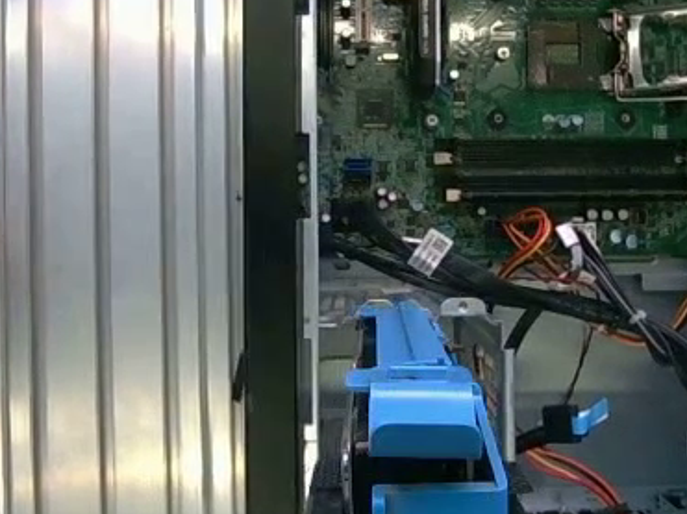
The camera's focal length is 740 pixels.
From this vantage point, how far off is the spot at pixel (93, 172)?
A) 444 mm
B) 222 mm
A
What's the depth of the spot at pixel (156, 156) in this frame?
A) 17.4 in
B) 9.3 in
A
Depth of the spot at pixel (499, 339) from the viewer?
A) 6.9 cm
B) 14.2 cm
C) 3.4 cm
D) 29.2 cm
D
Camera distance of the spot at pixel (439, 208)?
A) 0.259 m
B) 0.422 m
B
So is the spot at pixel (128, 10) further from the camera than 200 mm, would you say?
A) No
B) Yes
B
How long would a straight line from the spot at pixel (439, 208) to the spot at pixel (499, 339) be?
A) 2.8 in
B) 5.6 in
B
